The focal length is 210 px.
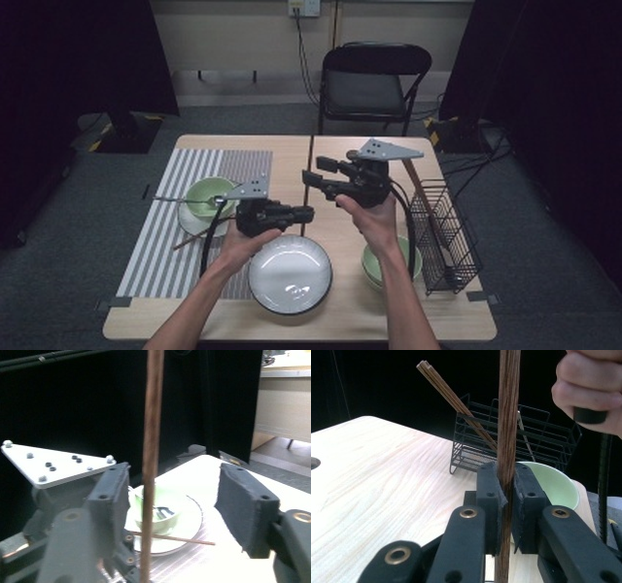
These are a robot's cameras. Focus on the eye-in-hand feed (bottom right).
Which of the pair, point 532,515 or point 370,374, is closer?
point 532,515

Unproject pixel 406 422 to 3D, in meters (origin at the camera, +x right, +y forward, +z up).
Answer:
(-0.361, 1.316, 0.270)

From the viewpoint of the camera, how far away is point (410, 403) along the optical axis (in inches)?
48.50

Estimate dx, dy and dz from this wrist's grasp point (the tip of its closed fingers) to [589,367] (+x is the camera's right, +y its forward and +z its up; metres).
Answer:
(0.066, 0.024, 0.075)

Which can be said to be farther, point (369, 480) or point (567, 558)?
point (369, 480)

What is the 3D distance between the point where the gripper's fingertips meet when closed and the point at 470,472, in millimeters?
334

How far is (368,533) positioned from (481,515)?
26.4cm

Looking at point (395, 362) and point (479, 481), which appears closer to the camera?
point (479, 481)

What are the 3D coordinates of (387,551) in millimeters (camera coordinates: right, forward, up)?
(-21, 59, -23)

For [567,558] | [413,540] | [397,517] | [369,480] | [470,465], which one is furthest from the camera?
[470,465]

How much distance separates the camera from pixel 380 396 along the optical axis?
130.6 cm

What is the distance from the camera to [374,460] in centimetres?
42.8

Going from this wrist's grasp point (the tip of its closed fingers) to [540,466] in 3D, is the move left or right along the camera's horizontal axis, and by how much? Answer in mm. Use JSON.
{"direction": "right", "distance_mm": 101}

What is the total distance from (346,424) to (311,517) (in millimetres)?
308

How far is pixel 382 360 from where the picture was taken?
1177 mm

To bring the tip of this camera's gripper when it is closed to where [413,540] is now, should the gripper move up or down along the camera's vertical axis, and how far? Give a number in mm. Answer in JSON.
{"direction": "down", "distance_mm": 92}

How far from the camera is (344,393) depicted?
136.6 centimetres

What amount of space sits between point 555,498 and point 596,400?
198 millimetres

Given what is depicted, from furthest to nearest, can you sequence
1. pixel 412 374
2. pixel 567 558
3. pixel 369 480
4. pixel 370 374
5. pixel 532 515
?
pixel 370 374 → pixel 412 374 → pixel 369 480 → pixel 532 515 → pixel 567 558

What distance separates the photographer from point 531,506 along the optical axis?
0.250 feet

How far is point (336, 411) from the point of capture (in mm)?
1396

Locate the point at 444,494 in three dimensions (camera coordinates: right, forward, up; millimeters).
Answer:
(-37, 372, -50)

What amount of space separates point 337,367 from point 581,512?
4.770 ft

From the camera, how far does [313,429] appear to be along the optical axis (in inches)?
53.55

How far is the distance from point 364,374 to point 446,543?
1.453 m

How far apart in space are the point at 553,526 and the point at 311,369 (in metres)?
1.511

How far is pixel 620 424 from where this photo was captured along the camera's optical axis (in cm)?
16.7
